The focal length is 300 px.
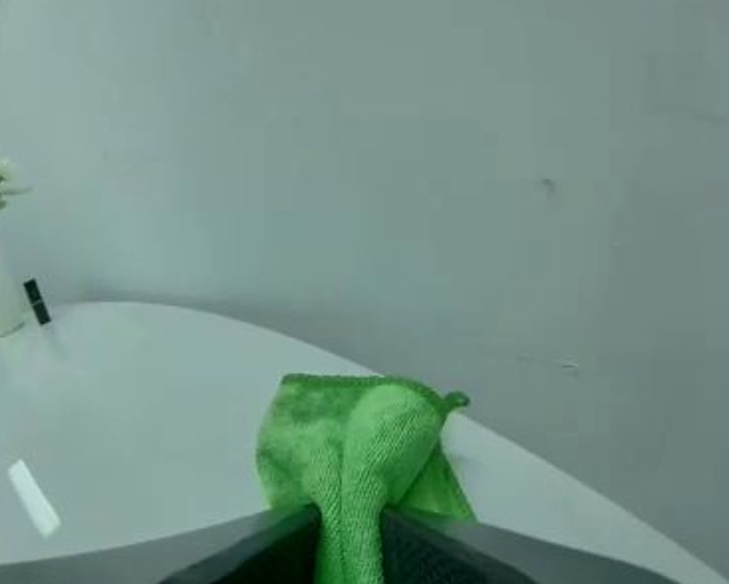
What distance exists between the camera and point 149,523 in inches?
3.60

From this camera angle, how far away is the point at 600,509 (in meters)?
0.096

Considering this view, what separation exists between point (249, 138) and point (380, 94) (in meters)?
0.118

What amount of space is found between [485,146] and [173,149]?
11.64 inches

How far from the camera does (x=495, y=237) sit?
19.7cm

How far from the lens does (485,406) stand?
22.7cm

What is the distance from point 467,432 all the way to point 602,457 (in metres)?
0.168

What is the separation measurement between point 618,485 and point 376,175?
339mm

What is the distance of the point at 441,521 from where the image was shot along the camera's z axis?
0.263 ft

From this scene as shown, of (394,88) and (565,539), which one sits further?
(394,88)

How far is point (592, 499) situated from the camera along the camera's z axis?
102 mm

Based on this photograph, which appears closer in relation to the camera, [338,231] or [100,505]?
[100,505]

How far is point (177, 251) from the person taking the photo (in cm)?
32.5

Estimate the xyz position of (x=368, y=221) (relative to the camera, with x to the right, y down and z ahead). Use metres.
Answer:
(0.003, -0.053, 0.229)

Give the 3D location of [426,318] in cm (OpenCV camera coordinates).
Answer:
(4.8, 2.0, 23.3)

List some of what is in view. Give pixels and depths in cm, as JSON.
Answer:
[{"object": "cloth", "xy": [354, 517], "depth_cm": 8.7}]

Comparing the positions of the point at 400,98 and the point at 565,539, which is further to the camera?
the point at 400,98

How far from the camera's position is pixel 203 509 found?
0.333ft
